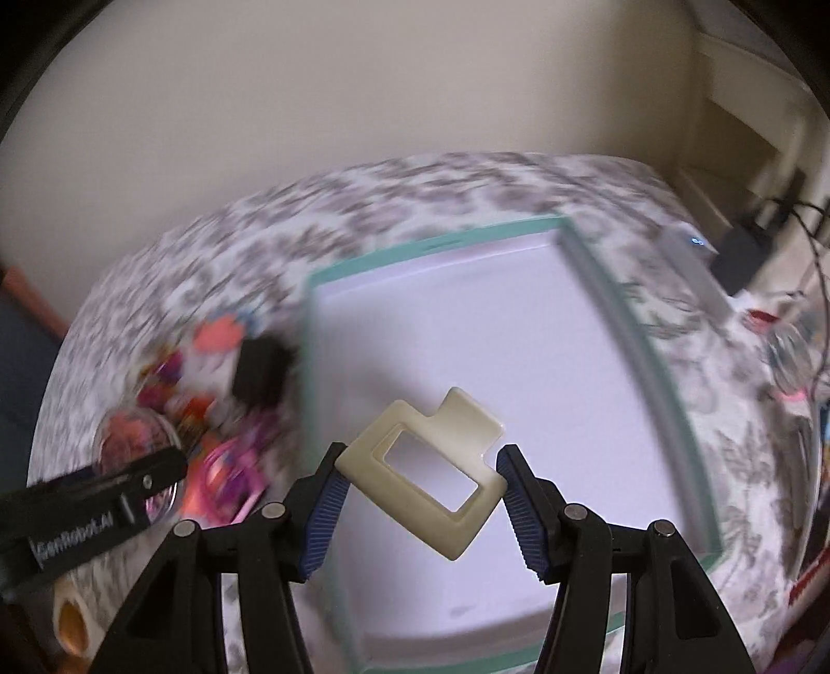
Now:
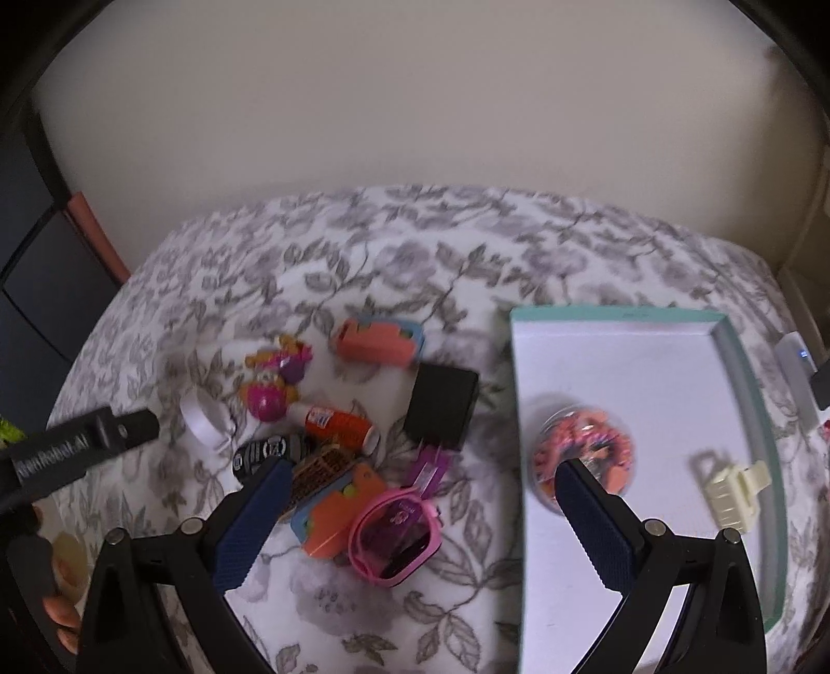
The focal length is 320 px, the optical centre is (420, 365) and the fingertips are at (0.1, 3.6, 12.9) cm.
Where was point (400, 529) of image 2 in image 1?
[236, 483]
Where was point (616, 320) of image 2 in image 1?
[423, 254]
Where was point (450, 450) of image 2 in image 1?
[272, 408]
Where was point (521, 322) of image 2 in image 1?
[322, 284]
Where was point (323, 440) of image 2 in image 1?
[186, 422]
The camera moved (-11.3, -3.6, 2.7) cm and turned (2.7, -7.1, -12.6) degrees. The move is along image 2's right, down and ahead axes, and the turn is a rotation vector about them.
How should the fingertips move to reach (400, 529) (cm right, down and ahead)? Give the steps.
Match in image 1: (236, 483)
Lens distortion: too large to triangulate
Depth by eye ≈ 17.9 cm
Right of the camera ≈ -1.2 cm
Down from the camera ≈ 10.1 cm
Offset = (right, down, depth) − fingertips = (-1.2, 10.1, 17.9) − (0.1, 3.6, 12.9) = (-1.3, 6.5, 5.0) cm
Would closing now pinch that exact spot? no
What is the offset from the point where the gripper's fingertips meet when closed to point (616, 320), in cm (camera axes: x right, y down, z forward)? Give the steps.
Match in image 1: (423, 254)
Lens distortion: too large to triangulate
Depth by eye ≈ 22.9 cm
Right of the camera ≈ 16.3 cm
Down from the camera ≈ -3.8 cm
Offset = (right, down, depth) − fingertips = (16.3, -3.8, 22.9) − (0.1, 3.6, 12.9) = (16.2, -7.4, 10.0) cm
Would closing now pinch that exact spot? no
